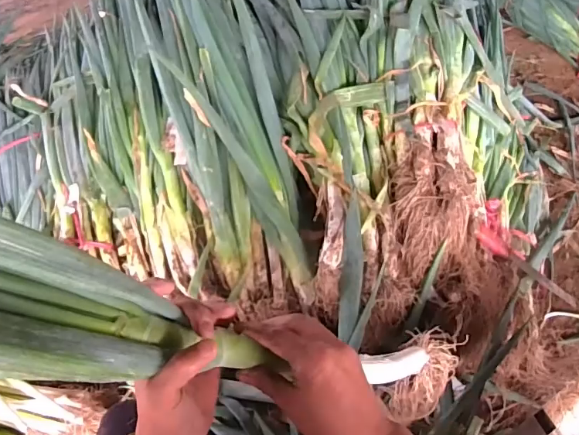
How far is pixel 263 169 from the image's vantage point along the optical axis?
904 millimetres

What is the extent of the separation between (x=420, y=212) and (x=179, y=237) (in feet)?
1.514

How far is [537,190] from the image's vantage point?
3.792ft

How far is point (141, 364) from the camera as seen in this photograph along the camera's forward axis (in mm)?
304

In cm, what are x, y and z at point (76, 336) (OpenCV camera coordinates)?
(-13.8, 8.0, 28.3)

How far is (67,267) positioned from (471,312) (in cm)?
71.7

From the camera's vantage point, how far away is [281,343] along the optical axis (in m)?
0.347

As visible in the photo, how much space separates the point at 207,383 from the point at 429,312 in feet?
1.901

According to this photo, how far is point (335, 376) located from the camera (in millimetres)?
327

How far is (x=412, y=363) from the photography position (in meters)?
0.481

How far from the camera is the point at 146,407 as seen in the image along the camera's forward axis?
1.027ft

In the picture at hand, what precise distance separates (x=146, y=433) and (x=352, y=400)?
156 millimetres

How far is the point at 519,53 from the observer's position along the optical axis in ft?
5.582

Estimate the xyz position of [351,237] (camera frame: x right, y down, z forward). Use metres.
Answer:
(0.107, 0.034, 0.816)

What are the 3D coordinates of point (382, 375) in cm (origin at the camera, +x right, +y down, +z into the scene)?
(9.7, 15.6, 45.2)

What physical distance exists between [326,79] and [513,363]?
28.43 inches

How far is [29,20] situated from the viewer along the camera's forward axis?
266.1cm
